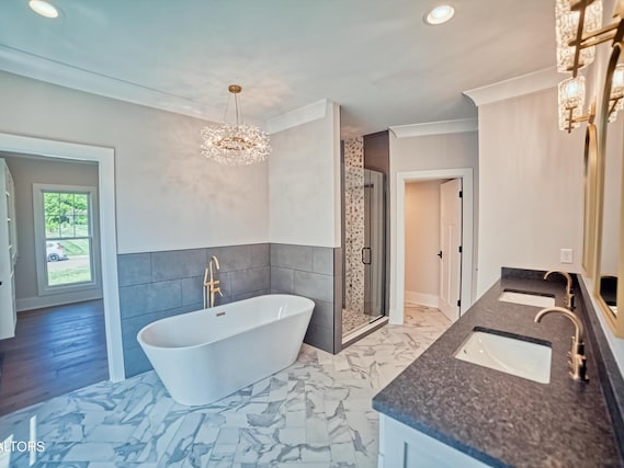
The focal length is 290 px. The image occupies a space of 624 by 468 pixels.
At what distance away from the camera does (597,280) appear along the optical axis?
4.33ft

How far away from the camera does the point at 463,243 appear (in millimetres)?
3909

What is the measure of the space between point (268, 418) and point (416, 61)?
2.96m

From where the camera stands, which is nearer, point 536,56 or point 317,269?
point 536,56

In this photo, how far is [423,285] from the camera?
515 cm

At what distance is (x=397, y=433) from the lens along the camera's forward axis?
3.00 ft

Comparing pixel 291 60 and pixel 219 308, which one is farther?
pixel 219 308

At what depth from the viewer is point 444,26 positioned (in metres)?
1.89

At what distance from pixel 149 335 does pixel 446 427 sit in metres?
2.41

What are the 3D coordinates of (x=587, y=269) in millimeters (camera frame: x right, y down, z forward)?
(1686, 217, 1889)

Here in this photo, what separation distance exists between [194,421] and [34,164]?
527 centimetres

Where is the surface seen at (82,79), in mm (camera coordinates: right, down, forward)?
(-1896, -1274, 2305)

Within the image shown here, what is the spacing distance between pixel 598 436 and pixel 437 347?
553 mm

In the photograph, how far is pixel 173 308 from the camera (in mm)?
2938

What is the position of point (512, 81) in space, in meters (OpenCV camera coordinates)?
(1.72, -1.31, 2.61)

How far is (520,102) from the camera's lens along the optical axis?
8.65 ft

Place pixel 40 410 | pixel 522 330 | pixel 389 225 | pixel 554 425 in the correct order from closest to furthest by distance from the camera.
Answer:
pixel 554 425 < pixel 522 330 < pixel 40 410 < pixel 389 225

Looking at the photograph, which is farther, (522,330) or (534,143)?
(534,143)

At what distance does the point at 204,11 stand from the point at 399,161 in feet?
10.0

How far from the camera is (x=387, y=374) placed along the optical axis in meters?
2.86

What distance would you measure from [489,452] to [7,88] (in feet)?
11.1

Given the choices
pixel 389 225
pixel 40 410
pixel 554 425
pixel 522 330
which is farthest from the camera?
pixel 389 225

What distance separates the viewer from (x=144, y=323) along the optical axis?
9.00 feet
